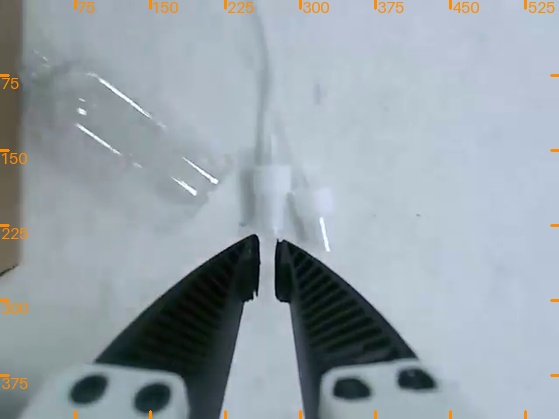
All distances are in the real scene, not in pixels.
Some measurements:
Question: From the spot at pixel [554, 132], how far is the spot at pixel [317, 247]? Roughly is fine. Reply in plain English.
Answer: I get 189 millimetres.

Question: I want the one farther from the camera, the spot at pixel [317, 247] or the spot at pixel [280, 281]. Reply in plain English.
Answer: the spot at pixel [317, 247]

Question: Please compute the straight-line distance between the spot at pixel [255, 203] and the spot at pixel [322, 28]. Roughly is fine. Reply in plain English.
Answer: Somewhere around 114 millimetres.

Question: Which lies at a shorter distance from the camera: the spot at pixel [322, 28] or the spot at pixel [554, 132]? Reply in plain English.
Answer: It looks like the spot at pixel [322, 28] is nearer.

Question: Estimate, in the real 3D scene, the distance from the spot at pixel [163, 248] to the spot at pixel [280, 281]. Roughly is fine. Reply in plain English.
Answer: Just about 124 millimetres.

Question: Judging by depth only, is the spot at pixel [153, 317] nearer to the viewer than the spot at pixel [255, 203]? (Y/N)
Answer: Y

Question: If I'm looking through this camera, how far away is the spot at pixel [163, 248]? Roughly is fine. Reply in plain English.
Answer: It's about 235 millimetres away.

